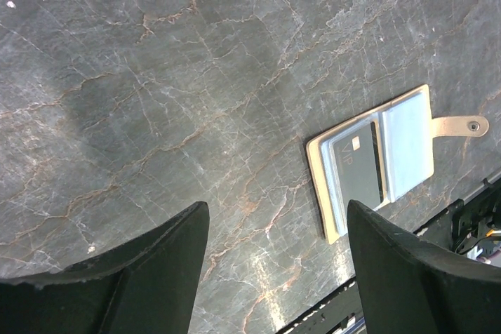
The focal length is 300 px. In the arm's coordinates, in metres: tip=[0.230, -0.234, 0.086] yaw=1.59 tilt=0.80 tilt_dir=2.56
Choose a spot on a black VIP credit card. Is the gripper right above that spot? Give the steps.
Black VIP credit card: pixel (355, 147)
Spot straight below the gripper: (221, 172)
Offset right in the image ≈ 0.116 m
Offset up in the image ≈ 0.009 m
Image right, in the arm's axes = (cos(yaw), sin(yaw)) = (cos(1.59), sin(1.59)) = (-0.019, 1.000)
Image up, in the arm's axes = (-sin(yaw), cos(yaw)) = (-1.000, -0.019)
Move = offset right * image right + offset up * image up = 0.116 * (-0.019, 1.000) + 0.009 * (-1.000, -0.019) = (-0.011, 0.116) m
Goal = tip + move = (0.230, -0.234) + (-0.011, 0.116) = (0.219, -0.118) m
Length of the move = sqrt((-0.011)^2 + 0.116^2) = 0.117 m
Lined up (within 0.02 m)? 0.117 >= 0.02, so no
